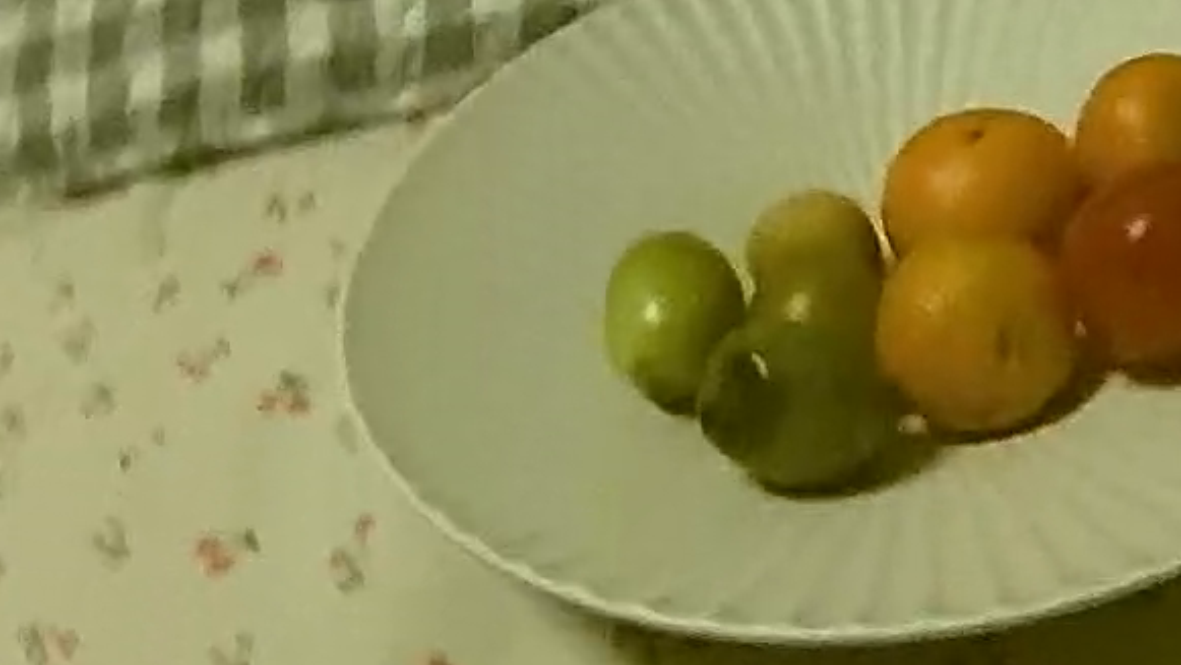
1. If this image were mirrored left-to-right, would the orange at (970, 330) then be to the right or left of the red tomato at (1161, 255)?
Options: left | right
right
2. After rotating the frame by 180°, which direction from the orange at (970, 330), left or right, would you look to find the red tomato at (1161, 255)?
Options: left | right
left
